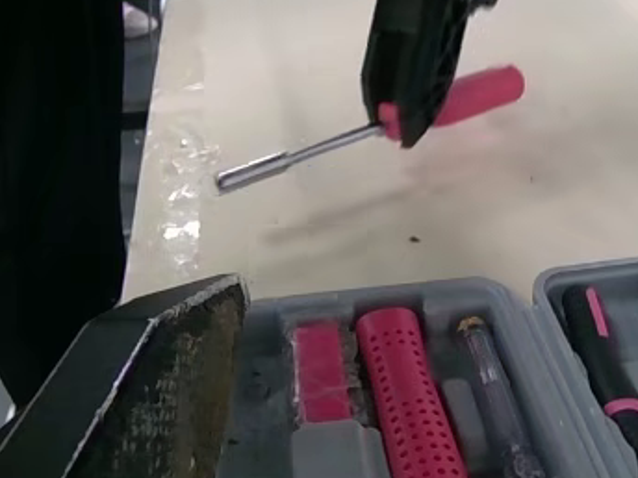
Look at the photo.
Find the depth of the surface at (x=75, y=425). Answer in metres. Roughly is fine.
Around 0.06 m

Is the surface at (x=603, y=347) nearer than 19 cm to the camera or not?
No

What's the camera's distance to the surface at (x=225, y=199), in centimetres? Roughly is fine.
Around 36 cm

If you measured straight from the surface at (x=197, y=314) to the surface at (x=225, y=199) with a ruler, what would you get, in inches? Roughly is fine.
Around 11 in

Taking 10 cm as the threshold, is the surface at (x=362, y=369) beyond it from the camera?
Yes

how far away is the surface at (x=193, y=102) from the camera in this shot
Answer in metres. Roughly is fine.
Around 0.44 m

